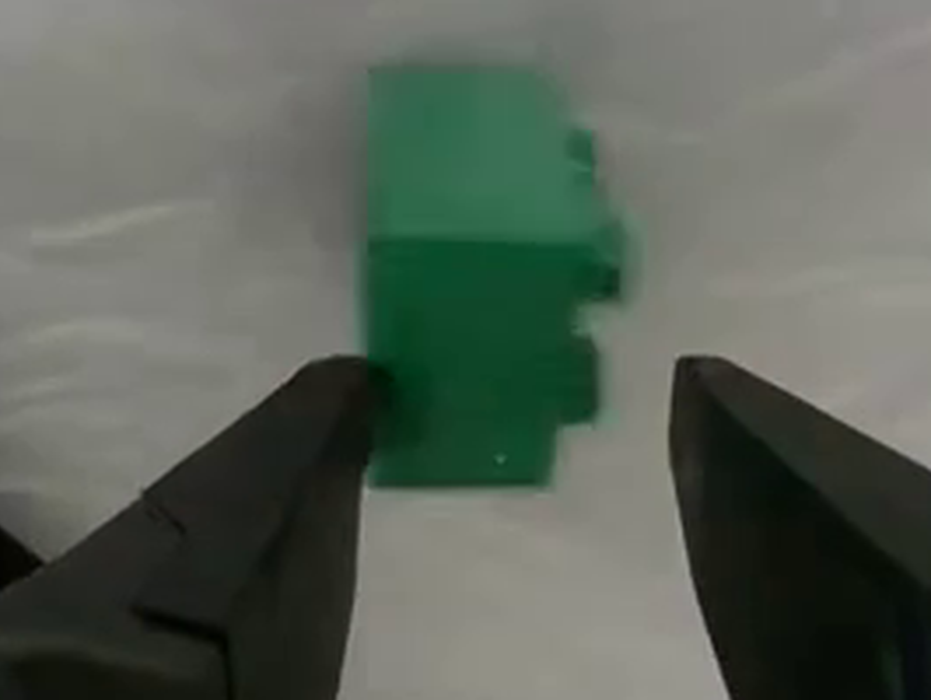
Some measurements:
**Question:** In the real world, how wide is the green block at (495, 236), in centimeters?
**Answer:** 2.3 cm.

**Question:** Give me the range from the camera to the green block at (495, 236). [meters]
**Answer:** 0.101 m.

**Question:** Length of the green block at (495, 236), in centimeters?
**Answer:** 4.6 cm.

